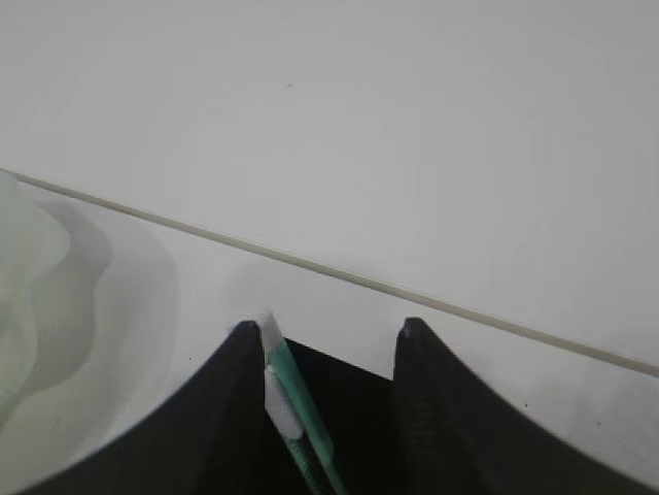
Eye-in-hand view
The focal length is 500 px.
(1) Depth to point (x=326, y=185), please. In millimeters, please. No need to be exact.
Solution: 348
(2) Depth to point (x=304, y=190), please. In millimeters, please. No need to be exact.
Solution: 346
(3) Depth to point (x=419, y=473), please. In millimeters, please. No need to be exact.
Solution: 104
(4) Depth to point (x=161, y=386), please. In millimeters, please. No need to be exact.
Solution: 258
